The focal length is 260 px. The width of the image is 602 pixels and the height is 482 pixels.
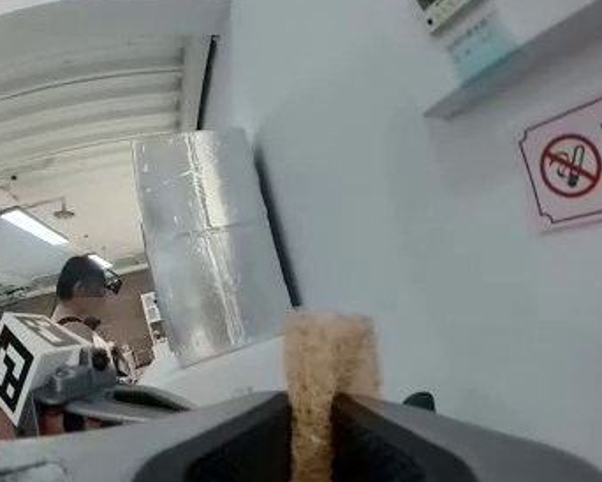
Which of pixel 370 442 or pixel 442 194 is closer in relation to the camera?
pixel 370 442

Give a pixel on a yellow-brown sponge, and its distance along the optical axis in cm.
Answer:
[324,373], 9.5 cm

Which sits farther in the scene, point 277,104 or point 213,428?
point 277,104

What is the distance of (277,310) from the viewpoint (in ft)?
2.529

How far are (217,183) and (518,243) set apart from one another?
0.761 m

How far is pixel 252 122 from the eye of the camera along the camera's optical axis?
92.0cm

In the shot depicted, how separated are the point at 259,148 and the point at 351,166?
1.629 feet

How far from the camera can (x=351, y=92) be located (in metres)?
0.457

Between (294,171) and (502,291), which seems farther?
(294,171)

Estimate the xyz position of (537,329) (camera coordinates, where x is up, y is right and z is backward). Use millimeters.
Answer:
(-104, 283, -240)

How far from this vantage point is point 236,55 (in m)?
0.969

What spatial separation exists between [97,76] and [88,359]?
1.983 metres

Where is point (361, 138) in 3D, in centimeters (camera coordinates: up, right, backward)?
(18.9, 10.9, -46.2)

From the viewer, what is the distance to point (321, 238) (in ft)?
2.124

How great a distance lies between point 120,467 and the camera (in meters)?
0.038

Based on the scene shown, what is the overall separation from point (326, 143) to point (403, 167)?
220 mm

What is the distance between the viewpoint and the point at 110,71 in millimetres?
1345

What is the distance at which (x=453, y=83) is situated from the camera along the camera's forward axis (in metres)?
0.253
